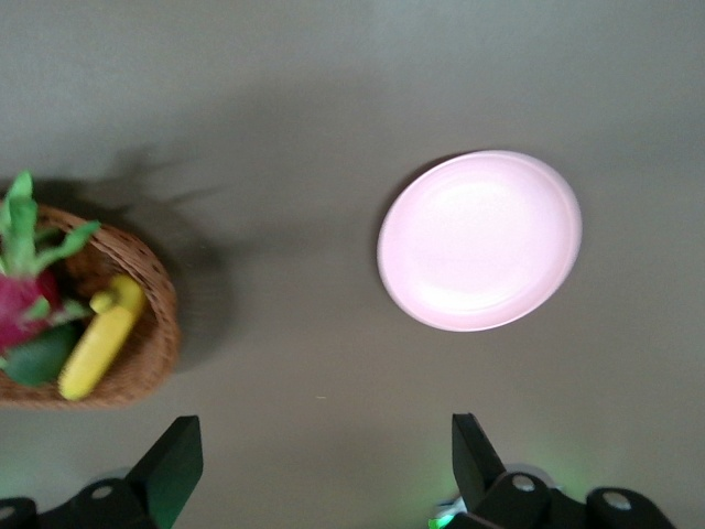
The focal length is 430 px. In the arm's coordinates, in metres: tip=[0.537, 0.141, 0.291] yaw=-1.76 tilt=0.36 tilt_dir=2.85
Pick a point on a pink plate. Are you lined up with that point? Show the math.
Pink plate: pixel (480, 239)
Where the gripper would land: (351, 191)
Offset right in the picture ≈ 0.134 m
Offset up in the picture ≈ -0.051 m
Picture right, in the arm's axes = (cos(yaw), sin(yaw)) = (cos(-1.76), sin(-1.76)) = (-0.188, -0.982)
Picture up, in the arm's axes = (-sin(yaw), cos(yaw)) = (0.982, -0.188)
Move = offset right × picture right + offset up × picture up = 0.134 × (-0.188, -0.982) + (-0.051) × (0.982, -0.188) = (-0.075, -0.122) m
Goal = tip + move = (0.537, 0.141) + (-0.075, -0.122) = (0.462, 0.019) m
Distance to move = √((-0.075)² + (-0.122)²) = 0.143 m
Lined up (within 0.02 m)? 0.143 ≥ 0.02, so no
